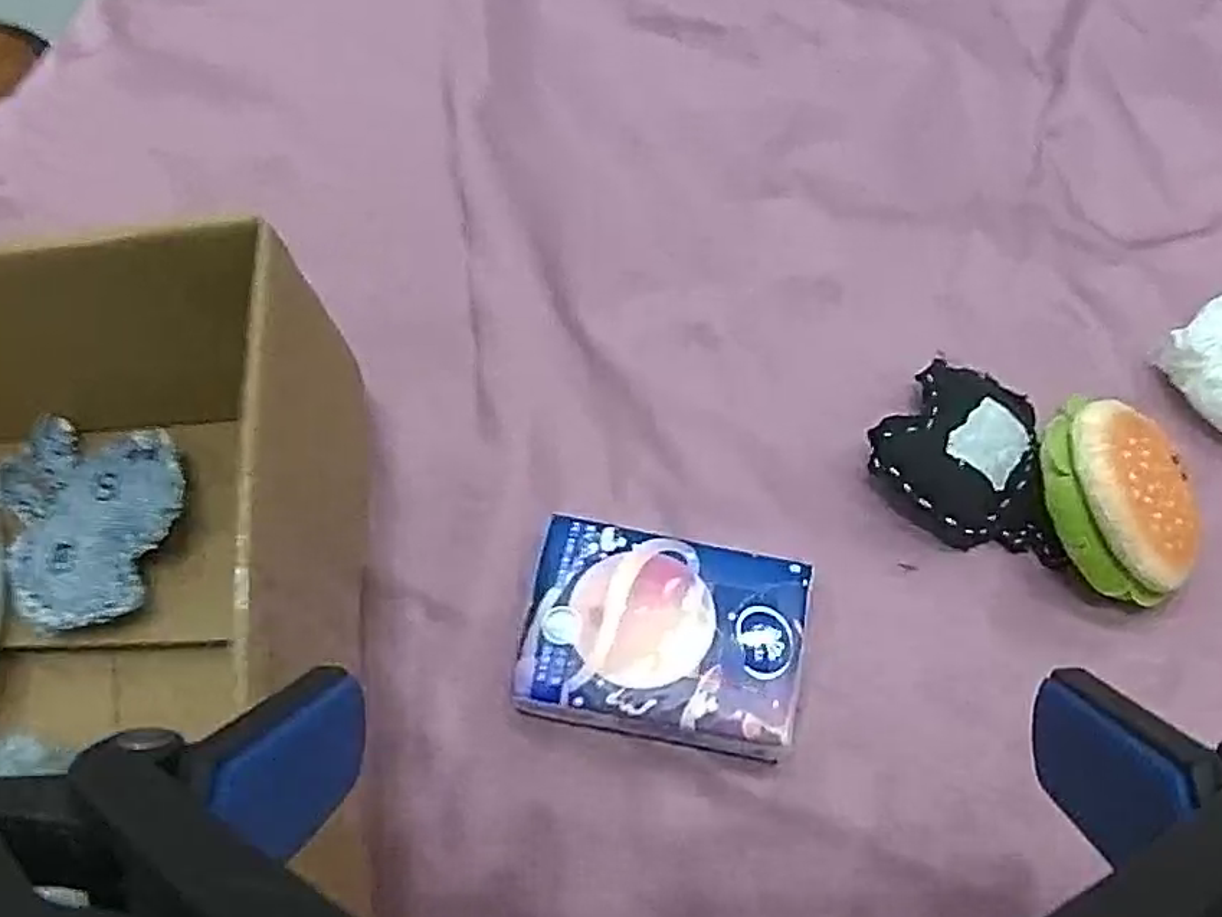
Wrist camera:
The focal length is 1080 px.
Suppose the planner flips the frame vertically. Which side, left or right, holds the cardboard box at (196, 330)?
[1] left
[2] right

1

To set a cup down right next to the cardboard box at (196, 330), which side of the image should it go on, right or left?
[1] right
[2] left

2

